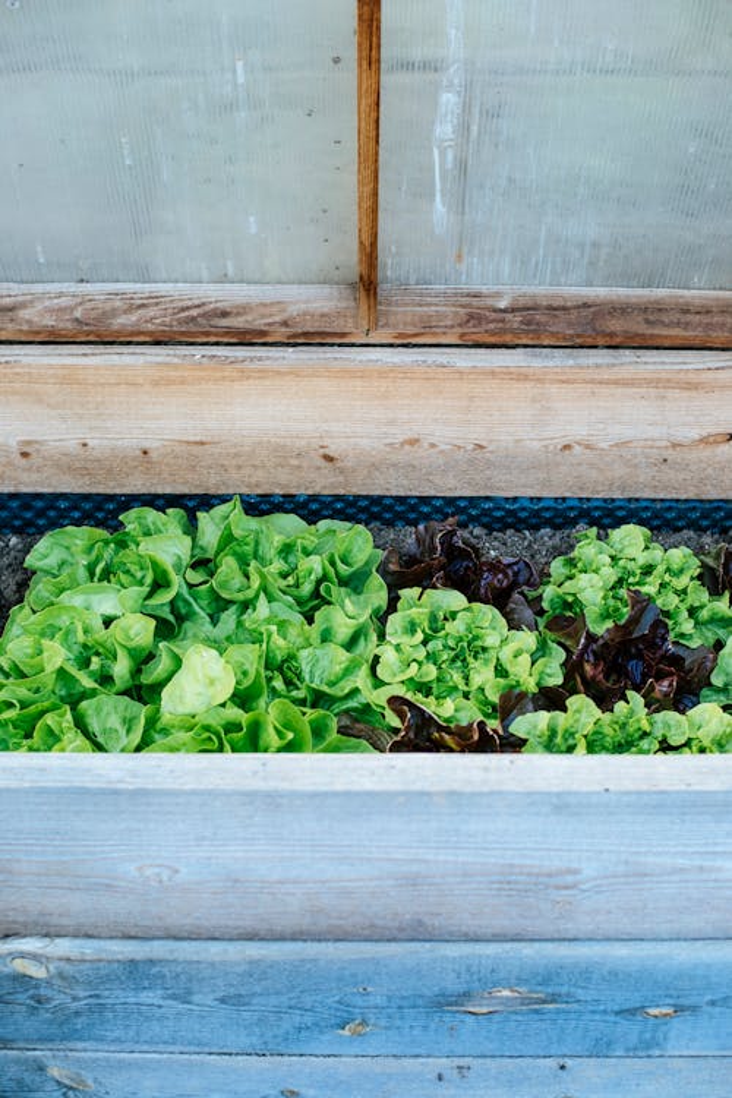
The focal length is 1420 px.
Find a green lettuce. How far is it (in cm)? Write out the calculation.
Position in the image: (458, 658)
Opposite edges: (376, 649), (562, 668)
Span in the image = √((562 - 376)² + (668 - 649)²) = 187 px
Actual span ≈ 21.0 cm
Distance from the camera = focal length × actual span / span in the image = 1420 × 21.0 / 187 = 159.5 cm
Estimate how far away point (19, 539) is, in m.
1.861
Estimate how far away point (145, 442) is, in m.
1.745
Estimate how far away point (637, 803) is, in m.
1.212
